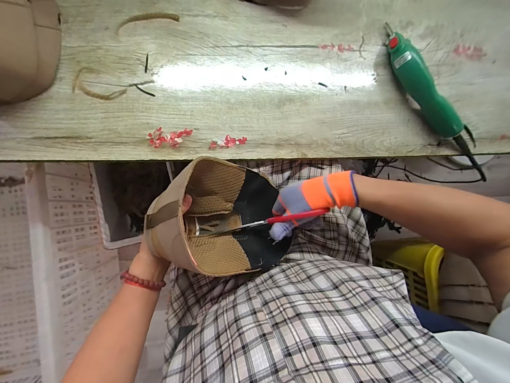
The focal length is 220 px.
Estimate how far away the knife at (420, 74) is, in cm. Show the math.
Edges: (385, 24), (454, 137)
Actual size parallel to the image plane ~ 24.8 cm
Size in the image = sqrt((454 - 385)**2 + (137 - 24)**2) = 132 px
Depth = focal length * actual size / size in the image = 220 * 24.8 / 132 = 41.3 cm
